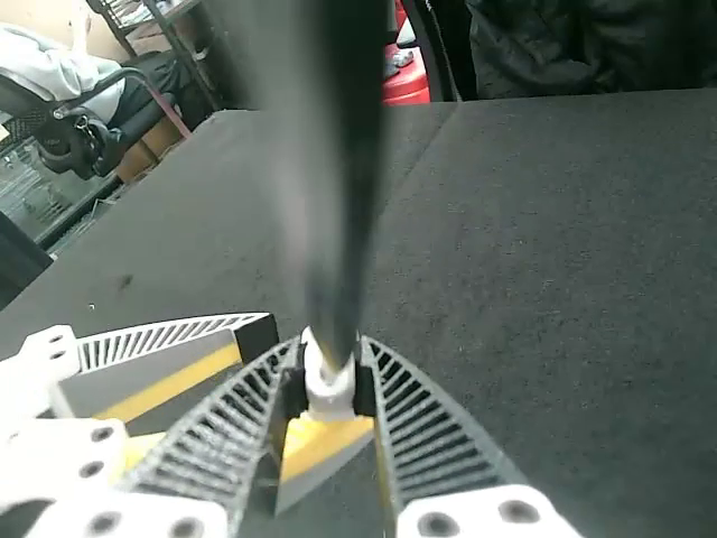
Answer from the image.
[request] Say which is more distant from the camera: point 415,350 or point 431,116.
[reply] Point 431,116, I'd say.
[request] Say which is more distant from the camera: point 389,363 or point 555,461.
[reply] Point 555,461, I'd say.
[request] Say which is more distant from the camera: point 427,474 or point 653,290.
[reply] Point 653,290, I'd say.
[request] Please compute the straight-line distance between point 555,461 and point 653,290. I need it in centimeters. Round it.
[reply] roughly 11 centimeters
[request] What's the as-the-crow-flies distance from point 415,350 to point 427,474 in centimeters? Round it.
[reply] Somewhere around 23 centimeters.
